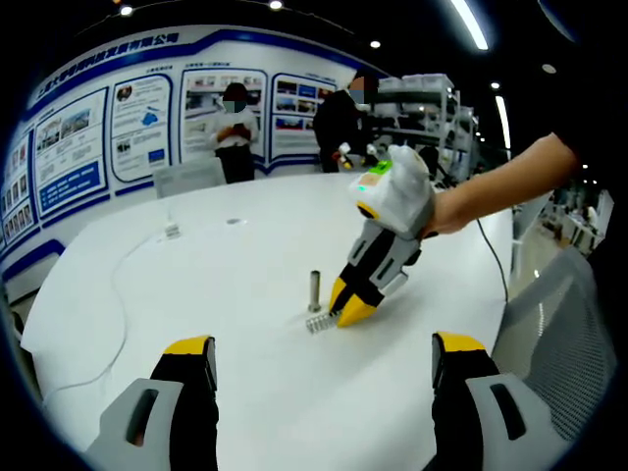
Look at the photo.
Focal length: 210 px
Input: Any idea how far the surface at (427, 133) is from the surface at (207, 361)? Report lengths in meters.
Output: 2.384
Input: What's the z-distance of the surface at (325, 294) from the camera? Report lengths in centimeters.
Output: 29.0
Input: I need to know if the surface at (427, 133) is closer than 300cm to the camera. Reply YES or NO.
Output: YES
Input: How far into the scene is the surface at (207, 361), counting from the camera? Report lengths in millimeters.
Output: 74
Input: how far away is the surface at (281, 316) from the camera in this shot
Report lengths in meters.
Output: 0.248
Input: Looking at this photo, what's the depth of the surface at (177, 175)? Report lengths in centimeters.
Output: 84.3
